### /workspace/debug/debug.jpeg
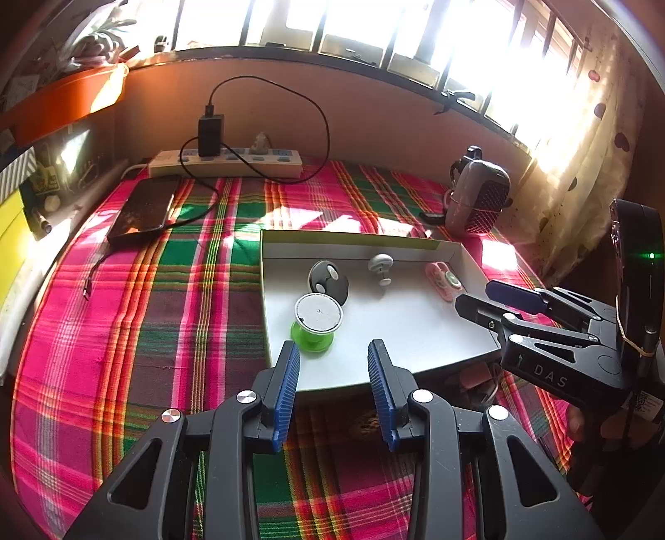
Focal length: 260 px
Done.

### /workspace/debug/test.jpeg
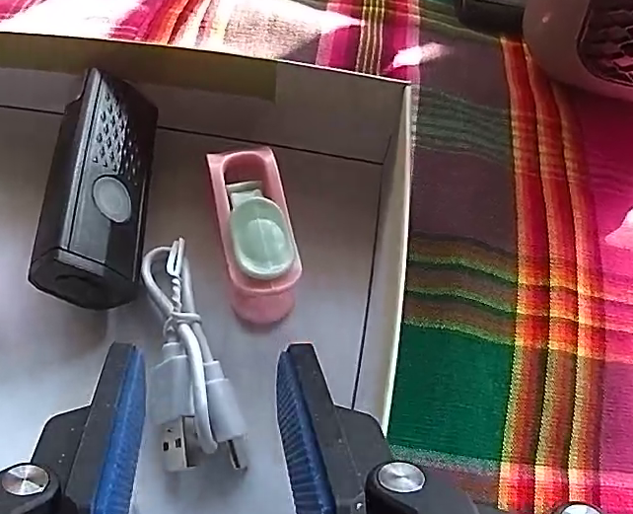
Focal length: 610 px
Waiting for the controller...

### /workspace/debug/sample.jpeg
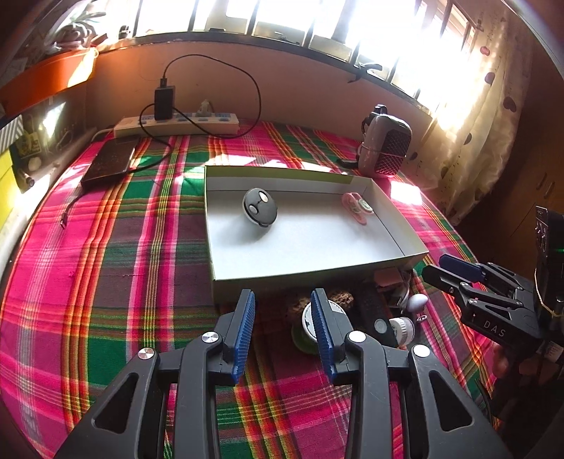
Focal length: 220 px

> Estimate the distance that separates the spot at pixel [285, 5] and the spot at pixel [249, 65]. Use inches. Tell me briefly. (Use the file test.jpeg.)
approx 3.3 in
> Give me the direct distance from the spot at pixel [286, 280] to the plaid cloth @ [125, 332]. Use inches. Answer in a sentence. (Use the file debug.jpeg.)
I'd say 6.0 in.
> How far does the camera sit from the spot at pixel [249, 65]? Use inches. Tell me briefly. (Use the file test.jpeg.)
Maybe 6.4 in.
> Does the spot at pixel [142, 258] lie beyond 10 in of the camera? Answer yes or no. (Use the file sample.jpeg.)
no
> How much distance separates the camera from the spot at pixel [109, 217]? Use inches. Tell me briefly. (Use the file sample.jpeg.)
Somewhere near 7.1 in.
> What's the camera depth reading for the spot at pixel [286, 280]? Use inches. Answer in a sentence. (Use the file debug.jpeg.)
The camera is 9.0 in from the spot at pixel [286, 280].
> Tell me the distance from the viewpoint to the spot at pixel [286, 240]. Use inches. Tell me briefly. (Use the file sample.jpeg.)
Roughly 8.7 in.
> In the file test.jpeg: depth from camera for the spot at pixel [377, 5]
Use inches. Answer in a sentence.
The spot at pixel [377, 5] sits about 9.5 in away.
